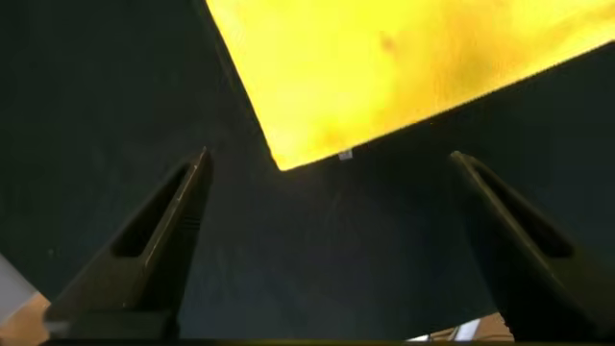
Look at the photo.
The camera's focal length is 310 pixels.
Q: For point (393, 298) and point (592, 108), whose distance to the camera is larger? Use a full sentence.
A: Checking point (393, 298) against point (592, 108), the farther from the camera turns out to be point (393, 298).
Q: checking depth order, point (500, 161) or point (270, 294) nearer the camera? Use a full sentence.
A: Checking point (500, 161) against point (270, 294), the one with less depth is point (500, 161).
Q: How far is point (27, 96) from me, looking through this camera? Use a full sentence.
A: Looking through the camera, point (27, 96) is about 0.248 m away.
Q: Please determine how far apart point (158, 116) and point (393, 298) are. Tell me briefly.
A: Straight-line distance, point (158, 116) to point (393, 298): 0.271 m.
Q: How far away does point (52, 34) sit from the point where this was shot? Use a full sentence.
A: Point (52, 34) is at a depth of 0.228 m.
